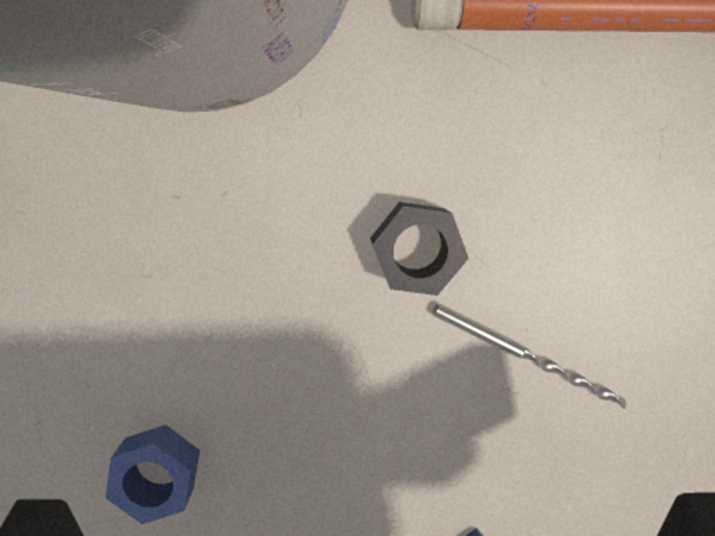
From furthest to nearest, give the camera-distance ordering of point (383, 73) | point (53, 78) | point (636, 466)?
1. point (636, 466)
2. point (383, 73)
3. point (53, 78)

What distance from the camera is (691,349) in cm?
15.0

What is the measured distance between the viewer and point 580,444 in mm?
155

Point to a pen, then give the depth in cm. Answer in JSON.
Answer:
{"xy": [566, 16], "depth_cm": 12.3}

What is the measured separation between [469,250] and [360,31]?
0.057m

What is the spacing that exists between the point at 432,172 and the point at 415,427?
6.6 centimetres

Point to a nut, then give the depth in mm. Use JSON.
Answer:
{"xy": [430, 272], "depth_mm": 136}

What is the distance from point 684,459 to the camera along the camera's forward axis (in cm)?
15.7

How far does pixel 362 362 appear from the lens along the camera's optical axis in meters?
0.148

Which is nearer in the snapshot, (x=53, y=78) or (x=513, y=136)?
(x=53, y=78)

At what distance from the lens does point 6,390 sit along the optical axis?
14.7cm

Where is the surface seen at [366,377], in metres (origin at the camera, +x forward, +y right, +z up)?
(0.149, 0.002, -0.028)

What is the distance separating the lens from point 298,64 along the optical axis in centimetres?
11.9

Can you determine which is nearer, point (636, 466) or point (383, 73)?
point (383, 73)

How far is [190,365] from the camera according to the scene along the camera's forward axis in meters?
0.147

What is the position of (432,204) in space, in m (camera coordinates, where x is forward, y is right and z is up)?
(0.140, 0.018, 0.015)

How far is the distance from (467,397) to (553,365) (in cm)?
2.3

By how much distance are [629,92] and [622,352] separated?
64 millimetres

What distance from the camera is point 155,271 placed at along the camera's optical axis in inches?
5.58
